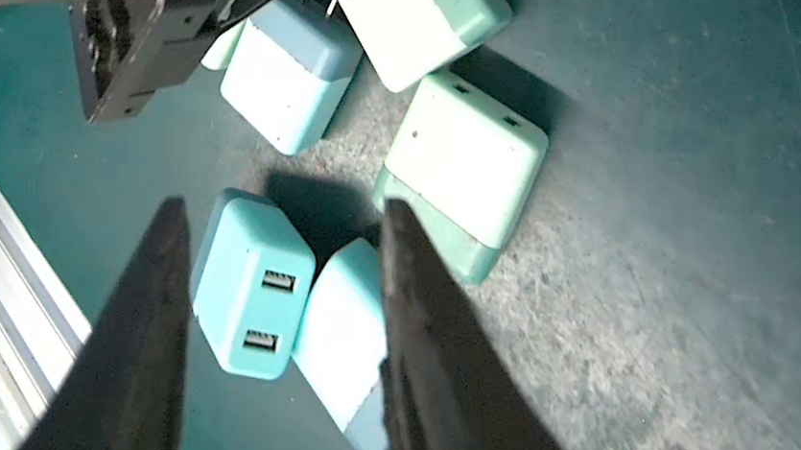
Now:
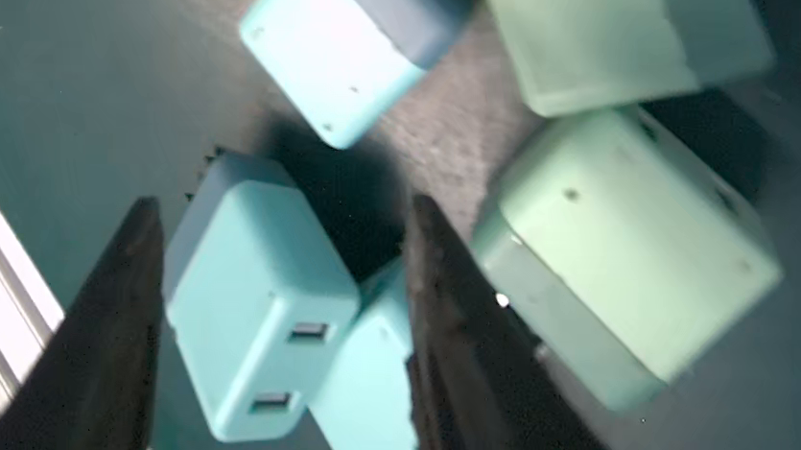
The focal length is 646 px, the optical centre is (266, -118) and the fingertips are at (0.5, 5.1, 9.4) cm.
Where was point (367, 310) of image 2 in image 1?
[323, 269]
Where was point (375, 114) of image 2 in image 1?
[305, 122]
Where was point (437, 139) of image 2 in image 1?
[364, 148]
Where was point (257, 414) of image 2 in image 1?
[251, 350]
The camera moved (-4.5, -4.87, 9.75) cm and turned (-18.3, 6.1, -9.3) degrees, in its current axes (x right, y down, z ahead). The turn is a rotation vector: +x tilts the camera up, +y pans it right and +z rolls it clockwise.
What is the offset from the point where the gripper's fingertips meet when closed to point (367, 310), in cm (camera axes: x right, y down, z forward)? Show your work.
In image 1: (323, 269)
Lens distortion: small
Without the rotation = (323, 269) rotated by (18.3, -6.1, 9.3) degrees = (211, 26)
Disparity in y = 26 - 310 = -284 px
Pixels from centre = 26 - (-118) = 144 px
Depth = (focal length × move down - pixels from centre × move ahead) / disparity = (646 × (-4.87) - 144 × 9.75) / (-284) = (-3146.02 - 1404) / (-284) = -4550.02 / (-284) = 16.0 cm
Right of the camera ≈ 2.5 cm
Down from the camera ≈ 9.9 cm
From the fingertips = (right, down, depth) - fingertips = (2.5, 9.9, 16.0) - (0.5, 5.1, 9.4) = (2.0, 4.8, 6.6) cm
Between the fingers? no
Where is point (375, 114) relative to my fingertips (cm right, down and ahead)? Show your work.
In image 1: (305, 122)
Lens distortion: small
Without the rotation = (305, 122) rotated by (18.3, -6.1, 9.3) degrees = (215, -96)
Disparity in y = -96 - 114 = -210 px
Pixels from centre = -96 - (-118) = 22 px
Depth = (focal length × move down - pixels from centre × move ahead) / disparity = (646 × (-4.87) - 22 × 9.75) / (-210) = (-3146.02 - 214.5) / (-210) = -3360.52 / (-210) = 16.0 cm
Right of the camera ≈ 2.7 cm
Down from the camera ≈ 5.4 cm
From the fingertips = (right, down, depth) - fingertips = (2.7, 5.4, 16.0) - (0.5, 5.1, 9.4) = (2.2, 0.3, 6.6) cm
Between the fingers? no
